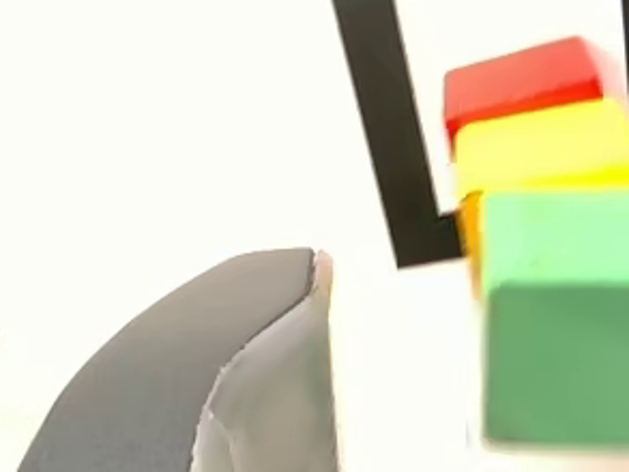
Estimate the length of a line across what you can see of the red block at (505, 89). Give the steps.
True size ≈ 4.0 cm
Endpoints: (446, 108), (595, 62)
Apparent size = √((595 - 446)² + (108 - 62)²) = 156 px
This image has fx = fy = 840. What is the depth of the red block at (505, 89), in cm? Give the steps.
Distance from the camera = focal length × true size / apparent size = 840 × 4.0 / 156 = 21.5 cm
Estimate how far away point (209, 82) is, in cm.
26.0
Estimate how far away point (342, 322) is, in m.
0.30
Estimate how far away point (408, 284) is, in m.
0.29
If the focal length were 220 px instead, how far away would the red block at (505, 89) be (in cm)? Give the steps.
Distance from the camera = focal length × true size / apparent size = 220 × 4.0 / 156 = 5.6 cm
